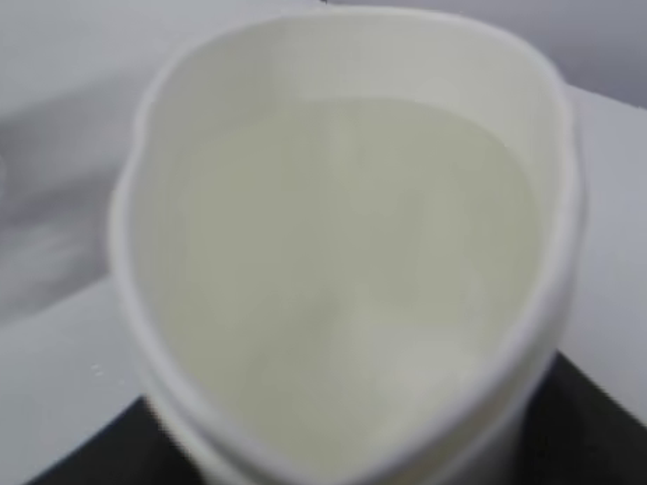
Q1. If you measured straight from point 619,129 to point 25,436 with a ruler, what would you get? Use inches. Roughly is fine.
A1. 10

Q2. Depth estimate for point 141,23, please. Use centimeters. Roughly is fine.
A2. 43

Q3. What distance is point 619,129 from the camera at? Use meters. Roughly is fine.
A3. 0.29

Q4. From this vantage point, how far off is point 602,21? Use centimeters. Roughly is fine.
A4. 33

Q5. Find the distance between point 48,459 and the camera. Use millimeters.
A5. 190

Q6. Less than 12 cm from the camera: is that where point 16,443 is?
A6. Nope

